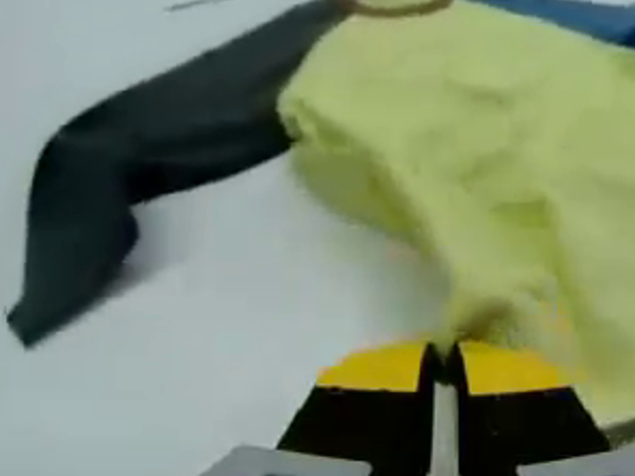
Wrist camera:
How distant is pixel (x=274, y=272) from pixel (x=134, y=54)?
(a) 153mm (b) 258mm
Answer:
(b)
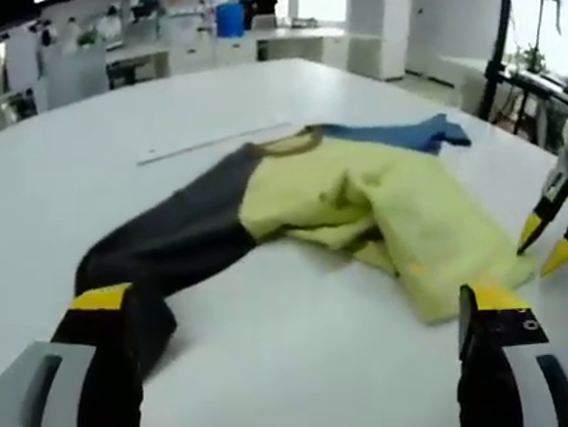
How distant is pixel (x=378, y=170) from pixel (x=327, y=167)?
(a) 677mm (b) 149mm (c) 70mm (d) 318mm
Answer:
(c)
